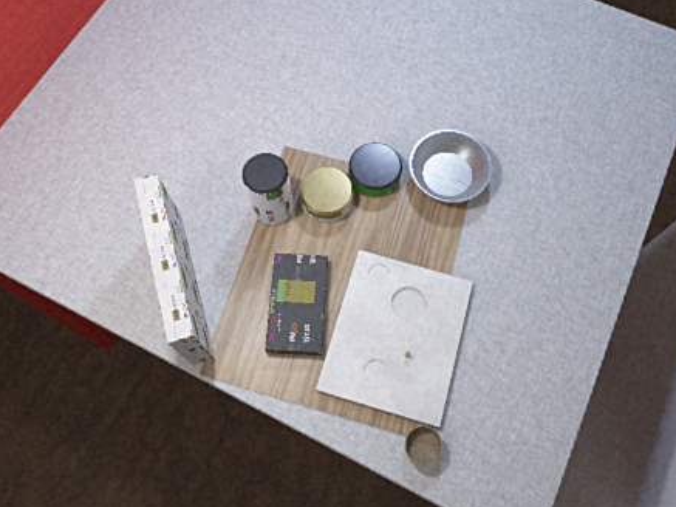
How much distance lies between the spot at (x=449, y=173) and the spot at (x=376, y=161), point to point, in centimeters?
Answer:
12
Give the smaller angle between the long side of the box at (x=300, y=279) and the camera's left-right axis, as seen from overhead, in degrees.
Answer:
87
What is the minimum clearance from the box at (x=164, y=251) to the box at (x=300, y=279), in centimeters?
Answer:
7
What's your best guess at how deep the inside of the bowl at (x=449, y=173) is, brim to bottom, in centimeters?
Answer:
3
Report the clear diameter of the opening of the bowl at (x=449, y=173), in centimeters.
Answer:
12
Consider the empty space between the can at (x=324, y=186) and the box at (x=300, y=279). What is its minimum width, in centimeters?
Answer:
6
